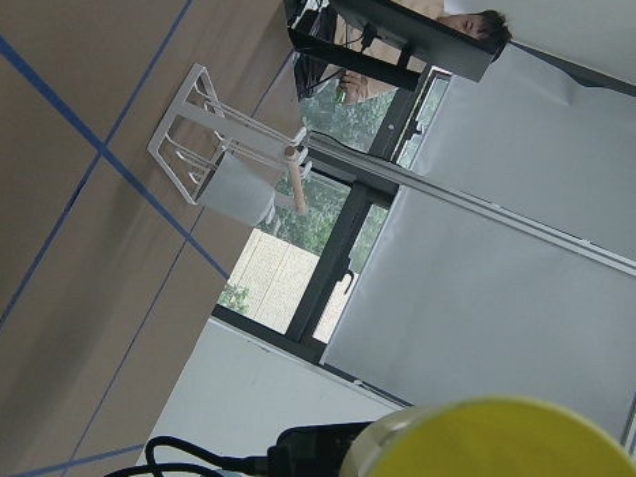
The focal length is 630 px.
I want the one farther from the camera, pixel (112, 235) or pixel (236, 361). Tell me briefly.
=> Pixel (236, 361) is further.
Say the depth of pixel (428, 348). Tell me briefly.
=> Roughly 107.0 inches.
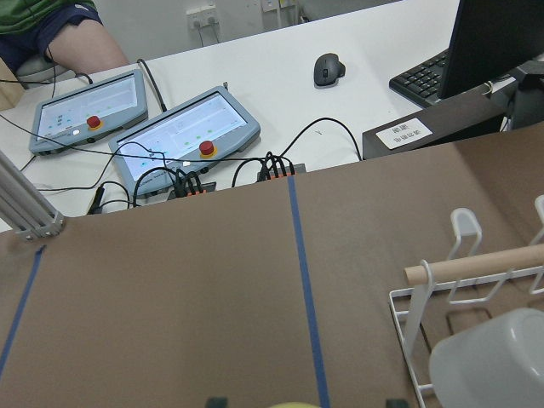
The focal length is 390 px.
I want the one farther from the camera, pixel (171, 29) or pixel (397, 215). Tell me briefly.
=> Pixel (171, 29) is further.
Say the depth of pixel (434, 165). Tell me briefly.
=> Roughly 22.4 inches.
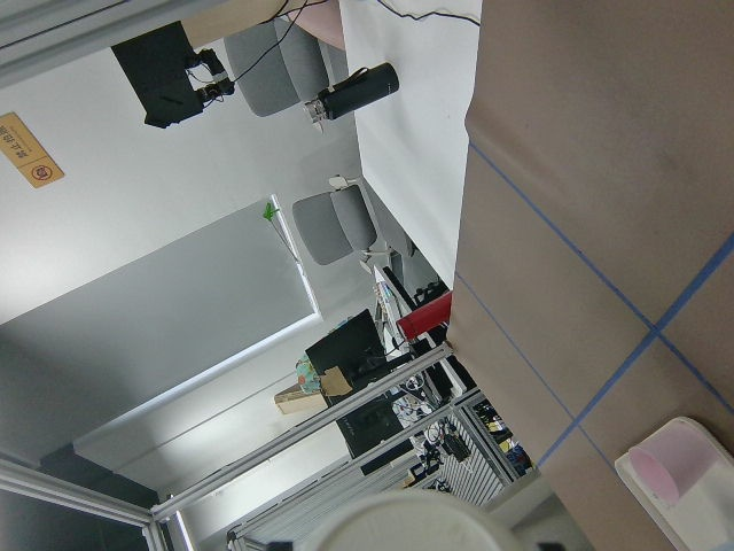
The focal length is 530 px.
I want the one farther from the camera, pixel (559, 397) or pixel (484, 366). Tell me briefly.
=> Pixel (484, 366) is further.
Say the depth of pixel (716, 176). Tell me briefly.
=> Roughly 18.9 inches.
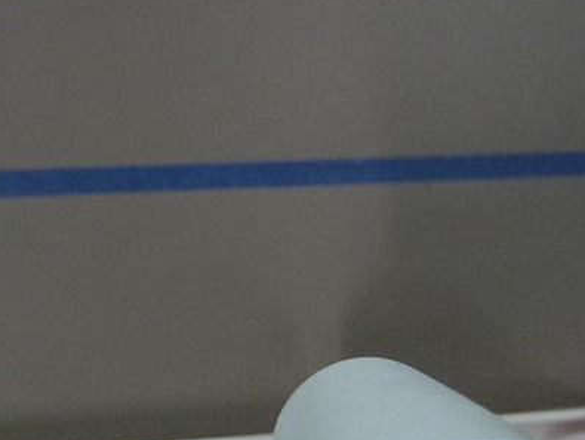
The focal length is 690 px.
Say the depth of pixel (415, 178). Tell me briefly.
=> Roughly 10.7 inches.
